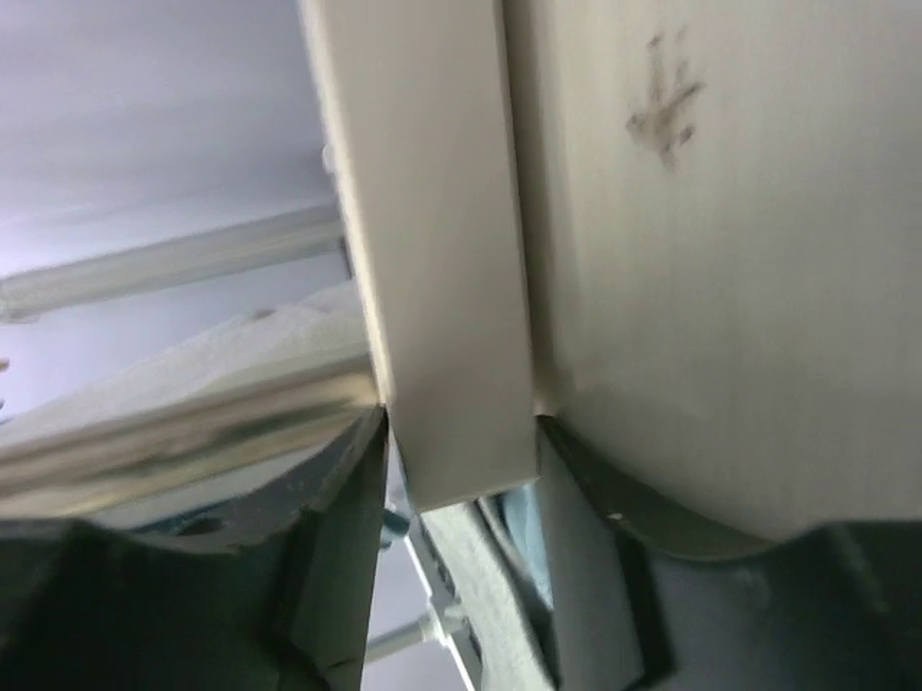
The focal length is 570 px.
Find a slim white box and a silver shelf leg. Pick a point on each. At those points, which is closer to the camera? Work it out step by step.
Slim white box: pixel (440, 288), depth ≈ 11.9 cm
Silver shelf leg: pixel (173, 418), depth ≈ 16.5 cm
Comparison: 11.9 < 16.5
Closer to the camera: slim white box
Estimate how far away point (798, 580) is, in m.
0.038
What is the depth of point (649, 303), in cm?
9.7
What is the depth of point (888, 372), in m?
0.062
